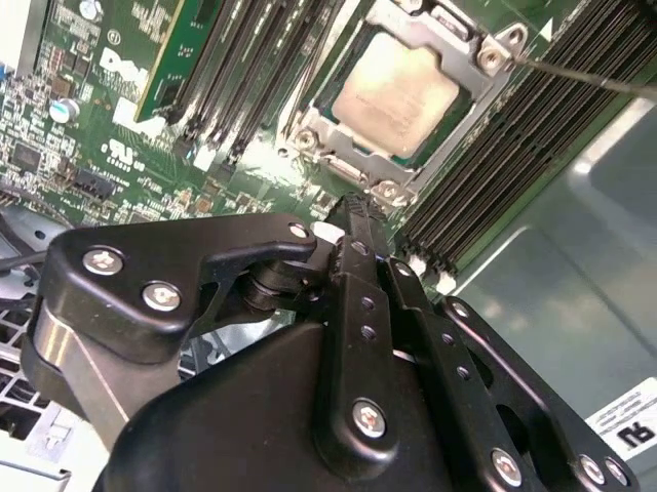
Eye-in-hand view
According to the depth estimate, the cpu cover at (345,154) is 19 cm from the camera.
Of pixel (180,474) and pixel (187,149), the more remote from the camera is pixel (187,149).
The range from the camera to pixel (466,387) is 8 cm.
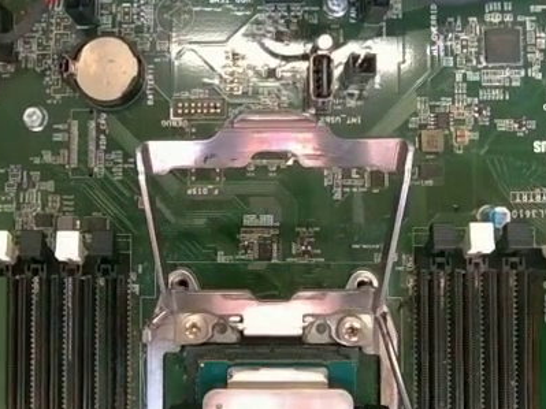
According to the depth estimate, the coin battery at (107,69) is 16 cm from the camera.
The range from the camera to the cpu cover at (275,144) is 17 cm.
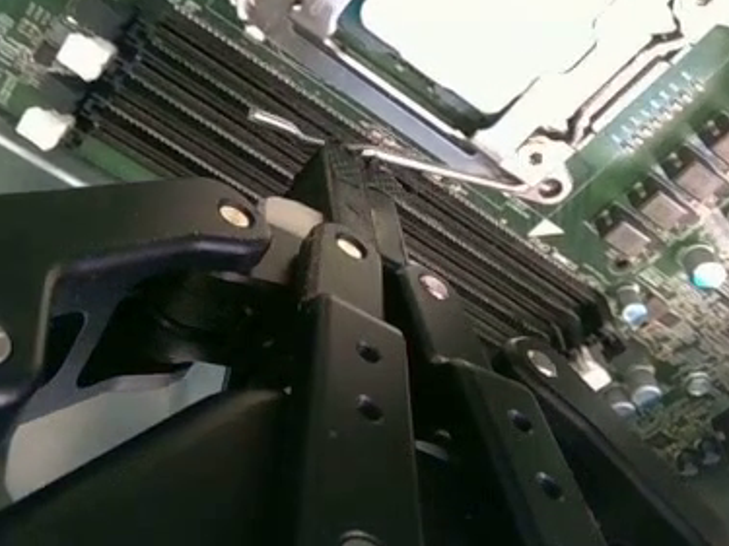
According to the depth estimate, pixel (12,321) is 7 cm from the camera.
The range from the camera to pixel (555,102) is 17 cm.
